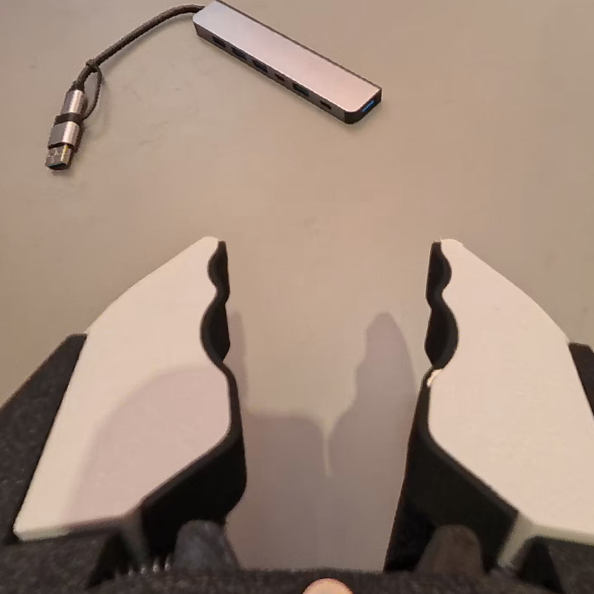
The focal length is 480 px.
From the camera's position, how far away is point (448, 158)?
0.823ft

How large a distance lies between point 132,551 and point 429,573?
3.8 cm

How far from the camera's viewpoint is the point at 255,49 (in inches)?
11.58

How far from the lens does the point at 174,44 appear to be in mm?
319

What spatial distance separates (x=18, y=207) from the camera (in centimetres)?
27.6

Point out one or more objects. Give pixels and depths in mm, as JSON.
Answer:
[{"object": "grey hub", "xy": [291, 58], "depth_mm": 288}, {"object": "table", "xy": [566, 201], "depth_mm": 230}]

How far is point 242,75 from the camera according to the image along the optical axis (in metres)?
0.30

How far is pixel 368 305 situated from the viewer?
0.731 ft

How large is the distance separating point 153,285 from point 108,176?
0.649 ft

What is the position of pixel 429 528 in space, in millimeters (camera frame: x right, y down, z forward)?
(50, 86, 181)

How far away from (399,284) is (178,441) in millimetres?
167

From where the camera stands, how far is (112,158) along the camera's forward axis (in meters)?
0.28

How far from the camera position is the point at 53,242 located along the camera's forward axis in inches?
10.33

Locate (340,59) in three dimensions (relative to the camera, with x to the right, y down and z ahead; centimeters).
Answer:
(2.8, -14.8, 29.3)
